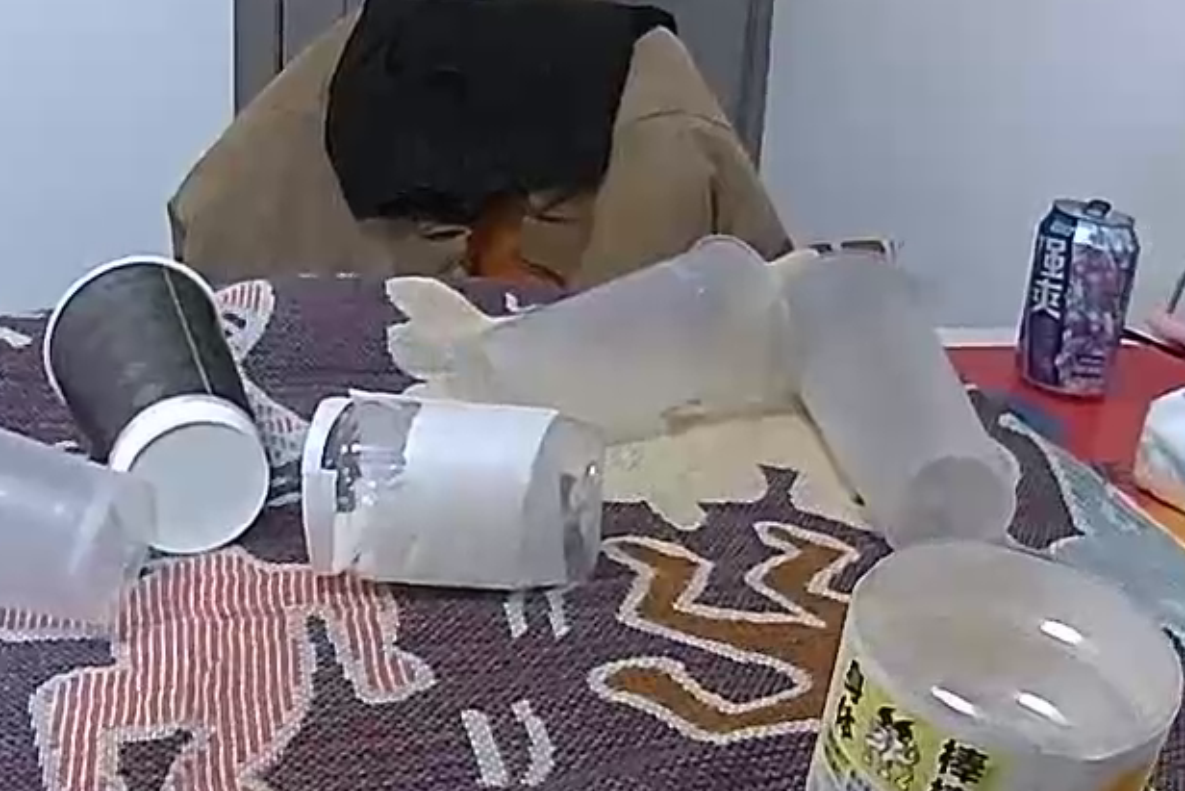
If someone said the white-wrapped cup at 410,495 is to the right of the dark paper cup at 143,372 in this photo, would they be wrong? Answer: no
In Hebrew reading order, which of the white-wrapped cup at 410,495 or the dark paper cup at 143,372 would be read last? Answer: the dark paper cup
